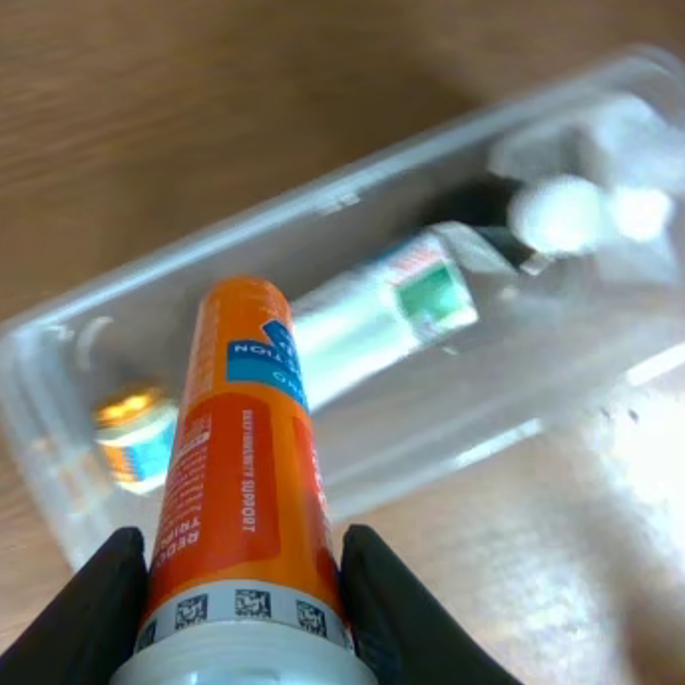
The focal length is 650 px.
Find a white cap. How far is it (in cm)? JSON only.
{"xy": [245, 656], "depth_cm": 6.9}
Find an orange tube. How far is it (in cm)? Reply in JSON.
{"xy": [241, 556], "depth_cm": 8.2}
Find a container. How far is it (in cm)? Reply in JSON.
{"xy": [614, 323], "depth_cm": 38.6}
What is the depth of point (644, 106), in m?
0.271
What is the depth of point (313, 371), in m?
0.333
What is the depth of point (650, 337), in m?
0.389
